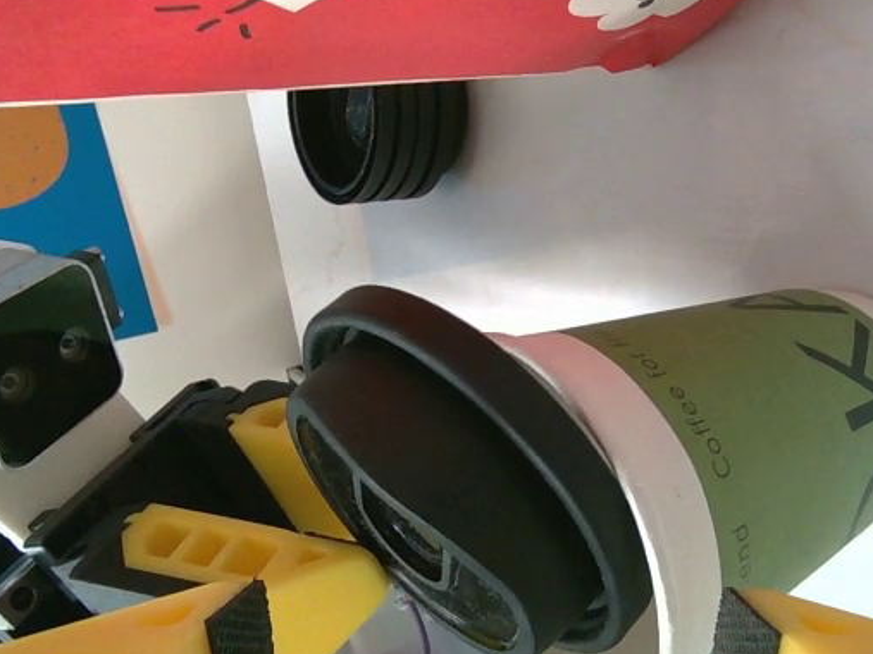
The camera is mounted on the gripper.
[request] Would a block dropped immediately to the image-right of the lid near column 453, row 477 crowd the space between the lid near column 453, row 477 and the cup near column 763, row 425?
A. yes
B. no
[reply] A. yes
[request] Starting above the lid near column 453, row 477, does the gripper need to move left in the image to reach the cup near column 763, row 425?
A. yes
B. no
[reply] B. no
